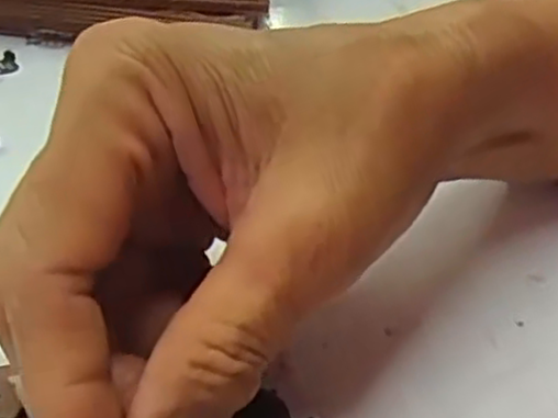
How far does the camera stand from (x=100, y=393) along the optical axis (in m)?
0.159

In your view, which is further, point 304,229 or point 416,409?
point 416,409

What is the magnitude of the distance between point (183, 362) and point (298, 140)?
51 mm

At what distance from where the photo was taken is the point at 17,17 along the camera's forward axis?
1.218ft

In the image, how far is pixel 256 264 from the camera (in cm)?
16.1

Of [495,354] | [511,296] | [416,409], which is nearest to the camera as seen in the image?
[416,409]

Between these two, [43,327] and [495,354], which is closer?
[43,327]

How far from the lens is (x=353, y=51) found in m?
0.178

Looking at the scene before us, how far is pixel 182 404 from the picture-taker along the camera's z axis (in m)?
0.160

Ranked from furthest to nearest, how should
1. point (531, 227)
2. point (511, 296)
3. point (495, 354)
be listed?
1. point (531, 227)
2. point (511, 296)
3. point (495, 354)

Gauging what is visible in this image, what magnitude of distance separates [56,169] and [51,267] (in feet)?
0.063

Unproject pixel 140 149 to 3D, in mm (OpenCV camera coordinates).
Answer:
(-28, -12, 160)

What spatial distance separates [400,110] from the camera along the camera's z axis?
0.174 m

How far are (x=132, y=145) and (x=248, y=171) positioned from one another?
0.082 ft

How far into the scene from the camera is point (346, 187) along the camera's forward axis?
16.5 cm

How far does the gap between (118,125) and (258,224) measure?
34 mm

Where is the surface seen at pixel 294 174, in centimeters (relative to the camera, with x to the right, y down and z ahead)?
(0.3, -0.7, 16.5)

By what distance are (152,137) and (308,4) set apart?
0.345 metres

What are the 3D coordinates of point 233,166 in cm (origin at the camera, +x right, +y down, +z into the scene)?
(-1.0, -0.9, 16.8)

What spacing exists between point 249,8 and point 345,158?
226mm

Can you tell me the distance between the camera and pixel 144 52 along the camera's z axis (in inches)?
6.31

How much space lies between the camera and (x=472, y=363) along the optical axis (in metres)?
0.222
